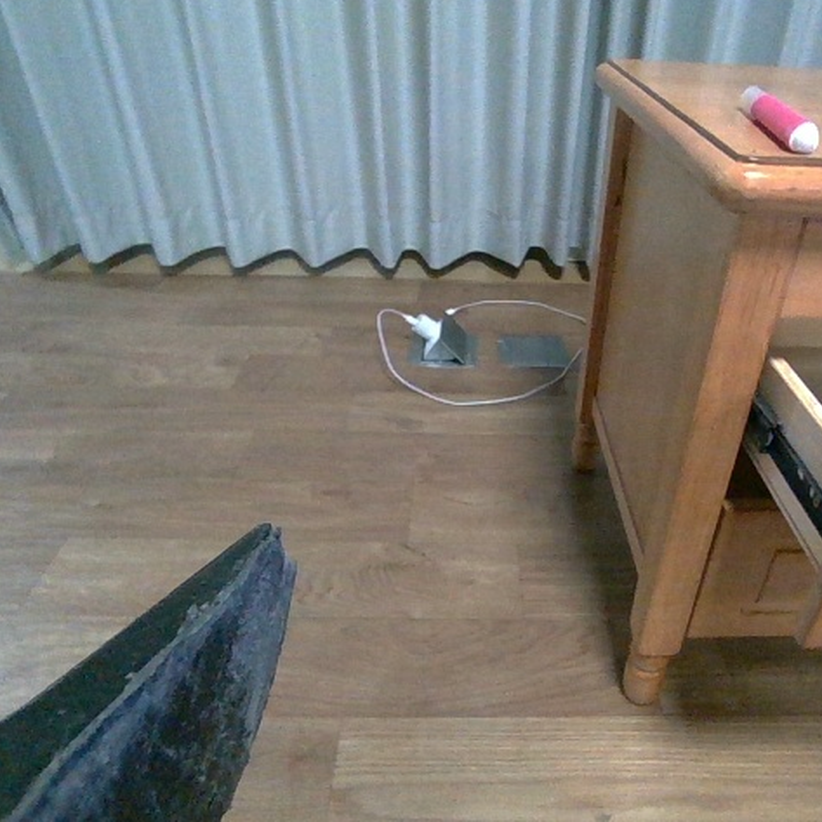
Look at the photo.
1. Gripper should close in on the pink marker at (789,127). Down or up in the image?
up
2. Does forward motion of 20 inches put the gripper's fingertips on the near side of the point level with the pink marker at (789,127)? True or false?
False.
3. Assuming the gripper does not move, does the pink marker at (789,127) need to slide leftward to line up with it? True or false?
True.
